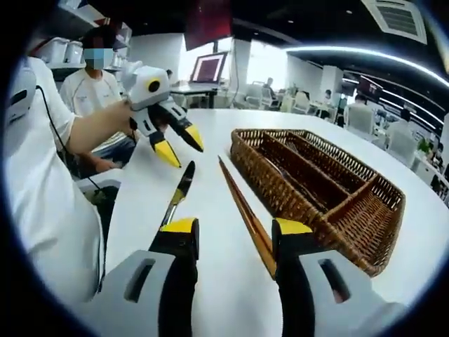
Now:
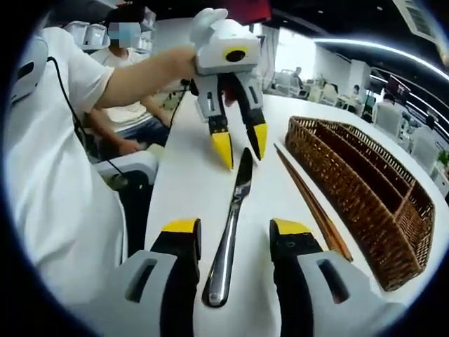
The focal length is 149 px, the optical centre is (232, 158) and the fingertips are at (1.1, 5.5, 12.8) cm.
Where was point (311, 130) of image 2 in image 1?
[257, 140]
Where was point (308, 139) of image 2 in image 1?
[243, 148]
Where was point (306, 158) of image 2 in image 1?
[245, 166]
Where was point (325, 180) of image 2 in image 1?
[259, 183]
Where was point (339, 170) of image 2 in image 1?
[268, 173]
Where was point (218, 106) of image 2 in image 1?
[153, 126]
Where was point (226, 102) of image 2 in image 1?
[161, 125]
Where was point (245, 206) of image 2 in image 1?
[180, 208]
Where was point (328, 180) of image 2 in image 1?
[261, 184]
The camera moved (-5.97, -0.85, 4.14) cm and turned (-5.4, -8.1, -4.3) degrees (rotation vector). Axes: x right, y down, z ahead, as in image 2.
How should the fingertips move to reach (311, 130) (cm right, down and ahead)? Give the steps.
Same point in image 1: (257, 140)
Lens distortion: too large to triangulate
Estimated depth ~ 28.7 cm
Right of the camera ~ 17.1 cm
Down from the camera ~ -6.2 cm
From the fingertips = (right, down, depth) - fingertips = (17.1, -6.2, 28.7) - (1.1, 5.5, 12.8) = (16.0, -11.7, 15.9) cm
Between the fingers? no
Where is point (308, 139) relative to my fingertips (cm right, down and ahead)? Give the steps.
Same point in image 1: (243, 148)
Lens distortion: too large to triangulate
Estimated depth ~ 21.0 cm
Right of the camera ~ 11.8 cm
Down from the camera ~ -3.0 cm
From the fingertips = (right, down, depth) - fingertips = (11.8, -3.0, 21.0) - (1.1, 5.5, 12.8) = (10.7, -8.5, 8.2) cm
Between the fingers? no
